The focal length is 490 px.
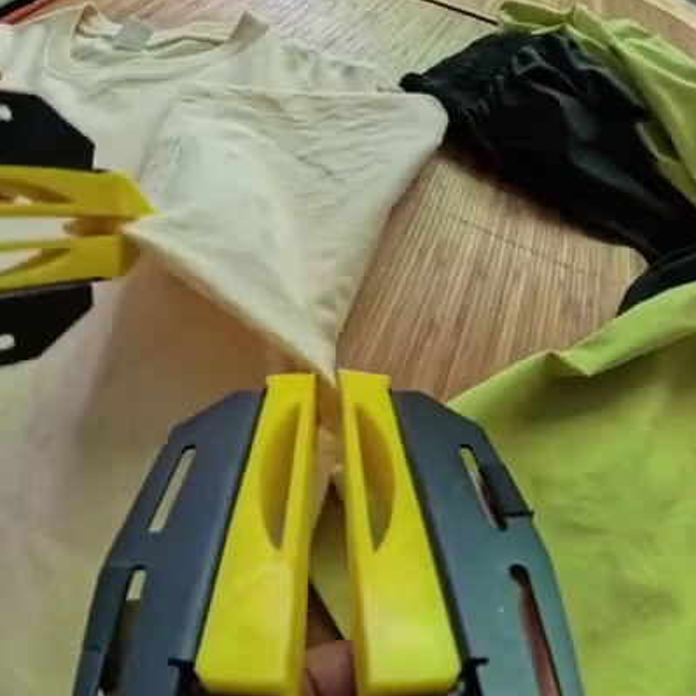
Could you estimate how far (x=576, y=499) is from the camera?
0.183 metres

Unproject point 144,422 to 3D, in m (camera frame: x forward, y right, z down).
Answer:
(0.194, -0.086, 0.030)

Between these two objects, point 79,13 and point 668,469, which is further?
point 79,13

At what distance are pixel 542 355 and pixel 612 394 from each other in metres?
0.045

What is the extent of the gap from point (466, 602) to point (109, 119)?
1.175ft

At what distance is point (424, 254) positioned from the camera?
0.885 feet

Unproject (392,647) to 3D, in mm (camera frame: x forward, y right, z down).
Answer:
(59, 6, 41)

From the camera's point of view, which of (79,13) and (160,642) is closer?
(160,642)

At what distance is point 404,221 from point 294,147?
8.1 cm

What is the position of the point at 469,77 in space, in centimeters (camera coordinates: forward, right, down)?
(33.8, 9.1, -20.5)

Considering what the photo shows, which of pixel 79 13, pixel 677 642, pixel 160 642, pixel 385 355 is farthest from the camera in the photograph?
pixel 79 13

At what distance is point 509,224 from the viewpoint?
29.4 cm

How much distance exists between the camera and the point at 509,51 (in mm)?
347

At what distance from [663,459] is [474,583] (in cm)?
18.1

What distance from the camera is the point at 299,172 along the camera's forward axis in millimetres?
274

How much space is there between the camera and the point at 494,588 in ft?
0.218

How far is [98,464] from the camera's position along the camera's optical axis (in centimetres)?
18.1

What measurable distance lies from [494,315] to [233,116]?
0.207m

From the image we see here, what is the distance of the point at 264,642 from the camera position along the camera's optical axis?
0.060 m

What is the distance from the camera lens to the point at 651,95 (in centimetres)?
31.1

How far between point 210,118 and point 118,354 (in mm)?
176

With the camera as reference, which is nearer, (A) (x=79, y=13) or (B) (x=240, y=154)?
(B) (x=240, y=154)

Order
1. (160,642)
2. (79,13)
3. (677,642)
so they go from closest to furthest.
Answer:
(160,642)
(677,642)
(79,13)
